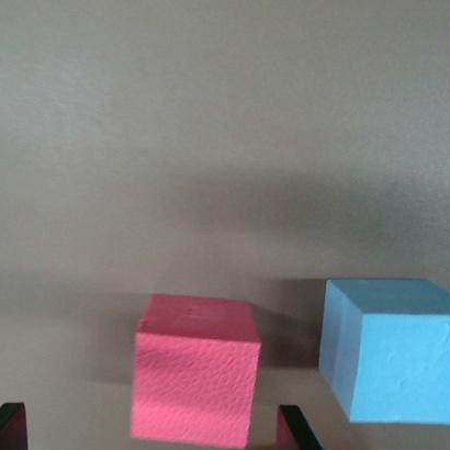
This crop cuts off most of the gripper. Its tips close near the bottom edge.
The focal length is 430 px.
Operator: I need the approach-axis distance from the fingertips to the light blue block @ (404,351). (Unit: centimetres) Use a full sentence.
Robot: The fingertips would draw even with the light blue block @ (404,351) after a forward move of 4.3 centimetres.
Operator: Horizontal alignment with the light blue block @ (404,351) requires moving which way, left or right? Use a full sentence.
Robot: Measured against the claw, the light blue block @ (404,351) lies right.
